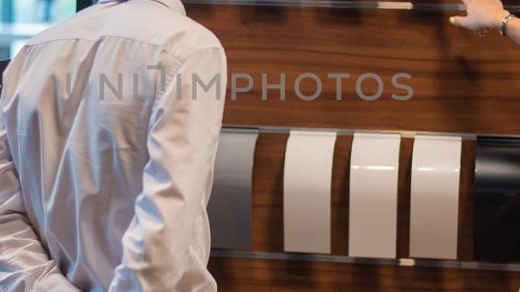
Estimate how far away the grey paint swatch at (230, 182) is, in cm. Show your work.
Edges: (235, 129), (228, 250)
True span: about 26.9 cm
Span in the image = sqrt((235 - 228)^2 + (250 - 129)^2) = 121 px
Focal length: about 1090 px
Depth = focal length * true span / span in the image = 1090 * 26.9 / 121 = 242.3 cm
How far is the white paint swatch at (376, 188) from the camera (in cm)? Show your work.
Edges: (376, 133), (371, 257)
True span: about 26.9 cm
Span in the image = sqrt((376 - 371)^2 + (257 - 133)^2) = 124 px
Depth = focal length * true span / span in the image = 1090 * 26.9 / 124 = 236.5 cm
